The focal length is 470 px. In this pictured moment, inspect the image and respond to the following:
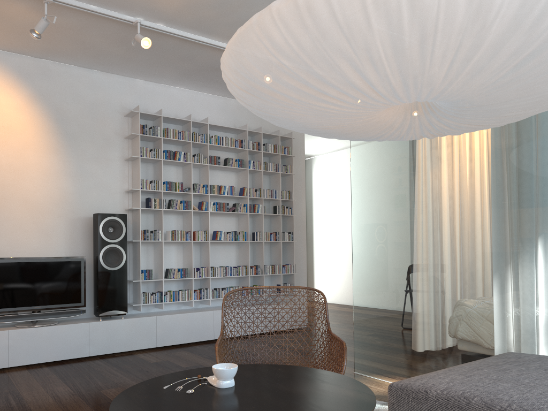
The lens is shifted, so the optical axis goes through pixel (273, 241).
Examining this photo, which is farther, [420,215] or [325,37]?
[420,215]

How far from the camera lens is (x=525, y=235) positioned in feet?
8.57

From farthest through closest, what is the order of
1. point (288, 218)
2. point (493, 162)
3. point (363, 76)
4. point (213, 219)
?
1. point (288, 218)
2. point (213, 219)
3. point (493, 162)
4. point (363, 76)

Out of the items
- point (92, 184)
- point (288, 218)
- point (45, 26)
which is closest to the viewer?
point (45, 26)

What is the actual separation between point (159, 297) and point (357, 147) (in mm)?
2538

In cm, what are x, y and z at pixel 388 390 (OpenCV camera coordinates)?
(47, 61, 192)

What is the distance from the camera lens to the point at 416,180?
320 centimetres

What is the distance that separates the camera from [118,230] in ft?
14.8

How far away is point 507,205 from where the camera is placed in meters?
2.69

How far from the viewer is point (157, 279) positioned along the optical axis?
4.95 metres

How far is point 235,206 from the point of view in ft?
17.8

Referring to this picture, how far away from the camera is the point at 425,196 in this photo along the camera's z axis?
314 cm

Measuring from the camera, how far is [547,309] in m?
2.52

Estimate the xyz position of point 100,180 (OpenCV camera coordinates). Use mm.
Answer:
(-1738, -611, 4736)

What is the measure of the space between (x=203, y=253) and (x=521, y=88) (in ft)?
13.6

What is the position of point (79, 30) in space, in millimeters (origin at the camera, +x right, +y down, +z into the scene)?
(-1603, -1733, 3900)

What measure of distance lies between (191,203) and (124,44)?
5.46ft

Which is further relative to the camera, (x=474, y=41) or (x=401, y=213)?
(x=401, y=213)

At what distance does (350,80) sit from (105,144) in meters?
3.87

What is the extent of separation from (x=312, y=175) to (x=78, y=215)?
209 inches

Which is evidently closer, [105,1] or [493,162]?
[493,162]

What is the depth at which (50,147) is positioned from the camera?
447cm

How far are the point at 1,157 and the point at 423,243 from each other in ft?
12.1
